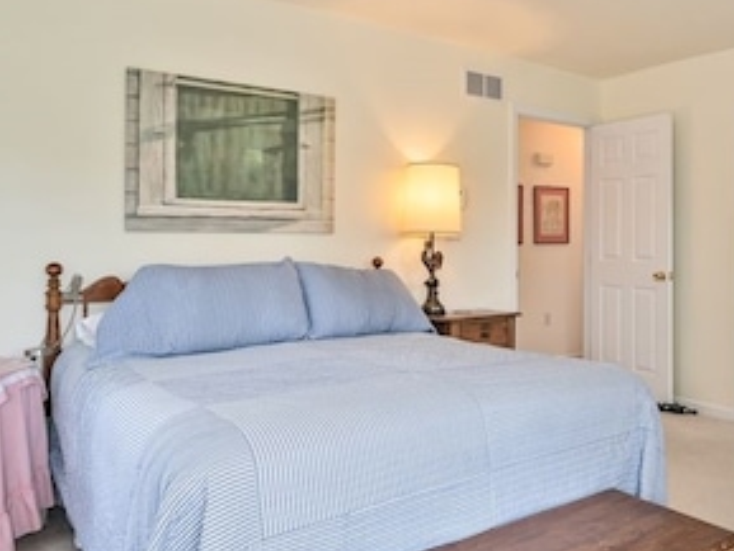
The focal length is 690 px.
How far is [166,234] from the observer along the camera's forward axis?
368 cm

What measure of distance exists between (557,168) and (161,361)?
448cm

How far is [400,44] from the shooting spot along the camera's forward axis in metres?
4.20

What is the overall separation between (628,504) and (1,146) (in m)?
2.93

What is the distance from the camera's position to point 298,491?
1.64 m

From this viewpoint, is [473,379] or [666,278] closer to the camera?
[473,379]

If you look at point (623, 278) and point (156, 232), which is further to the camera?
point (623, 278)

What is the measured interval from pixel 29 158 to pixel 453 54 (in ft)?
7.74

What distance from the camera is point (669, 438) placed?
381cm

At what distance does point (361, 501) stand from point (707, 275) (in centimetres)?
352

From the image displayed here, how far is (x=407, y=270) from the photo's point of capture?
4.29 meters

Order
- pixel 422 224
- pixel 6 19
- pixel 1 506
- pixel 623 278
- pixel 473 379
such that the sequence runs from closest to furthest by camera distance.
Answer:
pixel 473 379, pixel 1 506, pixel 6 19, pixel 422 224, pixel 623 278

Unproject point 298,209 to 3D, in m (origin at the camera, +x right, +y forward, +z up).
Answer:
(-0.32, 3.93, 0.36)

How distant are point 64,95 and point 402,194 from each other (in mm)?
1696

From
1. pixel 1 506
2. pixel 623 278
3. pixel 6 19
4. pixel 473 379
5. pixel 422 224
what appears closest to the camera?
pixel 473 379

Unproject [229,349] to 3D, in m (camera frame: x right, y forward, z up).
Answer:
(-0.51, 3.01, -0.29)

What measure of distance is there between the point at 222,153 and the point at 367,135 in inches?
32.8

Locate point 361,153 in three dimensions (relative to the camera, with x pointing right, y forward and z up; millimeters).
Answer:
(12, 4123, 714)

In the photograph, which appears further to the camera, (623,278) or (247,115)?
(623,278)

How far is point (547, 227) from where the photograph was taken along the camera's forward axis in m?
6.19

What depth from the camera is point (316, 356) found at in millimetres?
2727

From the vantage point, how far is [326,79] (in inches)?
158

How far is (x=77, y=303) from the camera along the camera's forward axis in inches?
137
